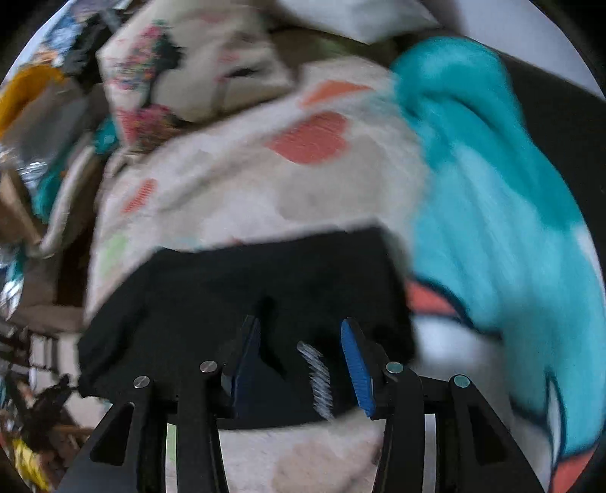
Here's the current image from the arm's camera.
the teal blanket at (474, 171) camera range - 110 mm
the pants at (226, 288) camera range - 197 mm
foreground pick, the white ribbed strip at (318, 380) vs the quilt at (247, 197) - the white ribbed strip
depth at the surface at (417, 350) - 136 mm
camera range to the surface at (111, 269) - 301 mm
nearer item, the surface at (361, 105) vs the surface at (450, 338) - the surface at (450, 338)
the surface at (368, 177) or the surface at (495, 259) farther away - the surface at (368, 177)
